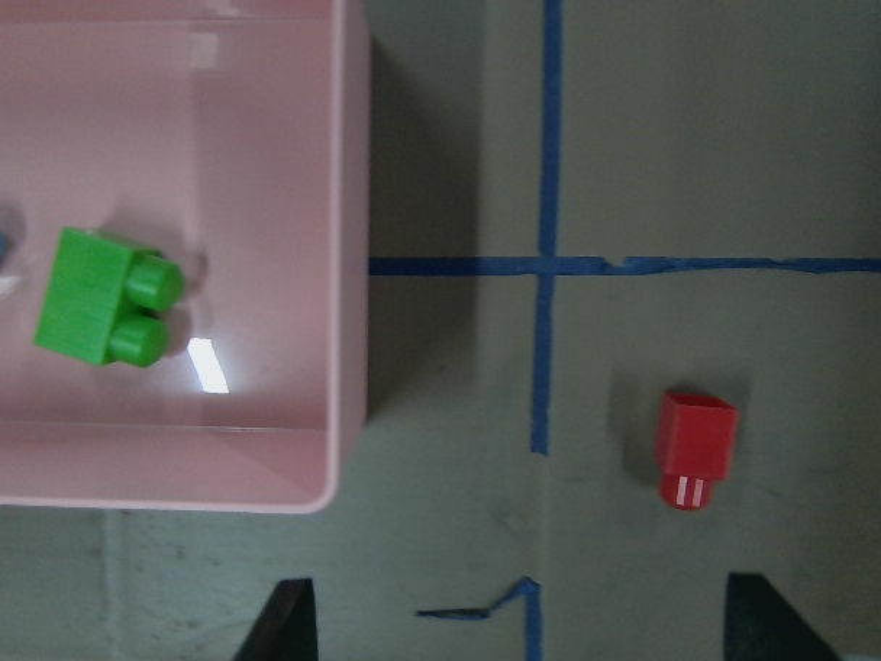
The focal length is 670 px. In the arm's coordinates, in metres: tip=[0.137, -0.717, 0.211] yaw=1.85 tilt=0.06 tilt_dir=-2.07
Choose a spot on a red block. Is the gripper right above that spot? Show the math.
Red block: pixel (697, 431)
Where the gripper would land: (506, 433)
Offset right in the image ≈ 0.094 m
Offset up in the image ≈ 0.006 m
Image right, in the arm's axes = (cos(yaw), sin(yaw)) = (cos(1.85), sin(1.85)) = (-0.276, 0.961)
Image up, in the arm's axes = (-sin(yaw), cos(yaw)) = (-0.961, -0.276)
Move = offset right * image right + offset up * image up = 0.094 * (-0.276, 0.961) + 0.006 * (-0.961, -0.276) = (-0.032, 0.089) m
Target = tip + move = (0.137, -0.717) + (-0.032, 0.089) = (0.105, -0.628) m
Length of the move = sqrt((-0.032)^2 + 0.089^2) = 0.095 m
Lined up (within 0.02 m)? 0.095 >= 0.02, so no
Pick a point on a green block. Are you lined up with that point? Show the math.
Green block: pixel (110, 281)
Where the gripper would land: (506, 433)
Offset right in the image ≈ -0.198 m
Offset up in the image ≈ 0.085 m
Image right, in the arm's axes = (cos(yaw), sin(yaw)) = (cos(1.85), sin(1.85)) = (-0.276, 0.961)
Image up, in the arm's axes = (-sin(yaw), cos(yaw)) = (-0.961, -0.276)
Move = offset right * image right + offset up * image up = -0.198 * (-0.276, 0.961) + 0.085 * (-0.961, -0.276) = (-0.027, -0.214) m
Target = tip + move = (0.137, -0.717) + (-0.027, -0.214) = (0.110, -0.931) m
Length of the move = sqrt((-0.027)^2 + (-0.214)^2) = 0.216 m
Lined up (within 0.02 m)? 0.216 >= 0.02, so no
